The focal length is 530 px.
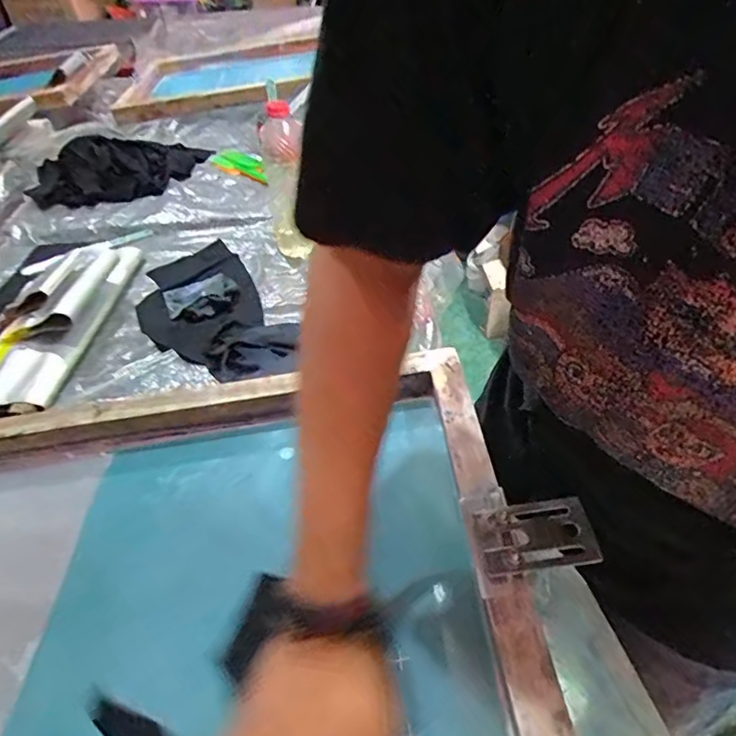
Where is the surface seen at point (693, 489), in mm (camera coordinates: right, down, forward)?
(183, 68, 295)

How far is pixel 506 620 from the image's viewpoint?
0.352 m

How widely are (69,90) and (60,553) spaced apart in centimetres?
133.2

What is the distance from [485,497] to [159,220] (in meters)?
0.858

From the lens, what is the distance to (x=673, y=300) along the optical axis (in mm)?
217

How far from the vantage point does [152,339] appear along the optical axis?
73.4 centimetres

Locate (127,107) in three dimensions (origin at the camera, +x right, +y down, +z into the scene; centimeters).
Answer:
(-64.5, -69.8, 140.8)

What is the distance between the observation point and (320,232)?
310 mm

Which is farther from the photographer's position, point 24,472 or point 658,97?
point 24,472

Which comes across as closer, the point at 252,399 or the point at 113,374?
the point at 252,399

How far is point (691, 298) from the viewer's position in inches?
8.26

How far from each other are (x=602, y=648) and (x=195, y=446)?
0.413 m

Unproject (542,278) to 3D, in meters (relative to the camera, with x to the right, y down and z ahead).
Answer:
(0.085, -0.044, 0.255)

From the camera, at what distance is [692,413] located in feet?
0.818

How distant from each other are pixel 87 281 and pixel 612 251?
76.2 centimetres

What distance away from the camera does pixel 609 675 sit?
397mm

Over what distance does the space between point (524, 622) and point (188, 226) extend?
896 mm

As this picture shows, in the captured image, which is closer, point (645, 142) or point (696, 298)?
point (645, 142)

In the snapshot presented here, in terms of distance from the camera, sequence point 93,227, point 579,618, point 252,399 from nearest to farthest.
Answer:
point 579,618 < point 252,399 < point 93,227

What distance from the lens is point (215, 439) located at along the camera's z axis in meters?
0.553

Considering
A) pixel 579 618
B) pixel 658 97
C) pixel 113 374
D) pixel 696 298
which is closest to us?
pixel 658 97

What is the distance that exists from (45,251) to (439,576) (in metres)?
0.946

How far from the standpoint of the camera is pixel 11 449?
562 millimetres
